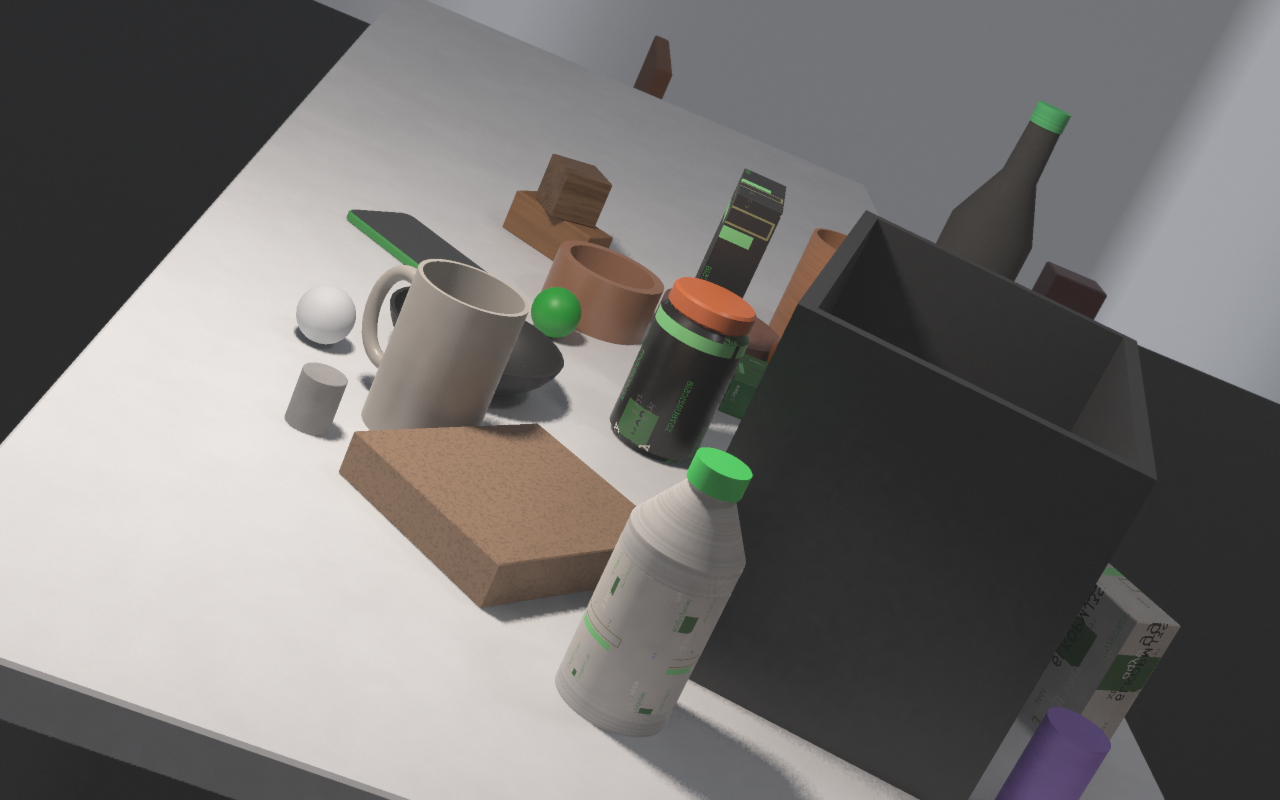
[request] Along the viewing direction, how far away is the bottle at (658, 600)? Tell me briefly.
[reply] I'd say 82.3 centimeters.
[request] Along the viewing direction, how far away is the spot at pixel (1088, 611)? Tell me briefly.
[reply] I'd say 103.7 centimeters.
[request] Along the viewing direction, how far away is the ball at (556, 312)? Tell me briefly.
[reply] I'd say 130.3 centimeters.
[request] Along the viewing direction, how far away is the spot at pixel (798, 582)? Tell me briefly.
[reply] I'd say 90.0 centimeters.
[request] Along the viewing direction, how far away is the spot at pixel (492, 428)? Tell me briefly.
[reply] I'd say 105.0 centimeters.
[request] Along the viewing direction, how far away is the cylinder at (316, 399)? Tell me briefly.
[reply] I'd say 99.8 centimeters.
[request] Is the spot at pixel (819, 701) further away from the camera than the spot at pixel (89, 99)?
[reply] no
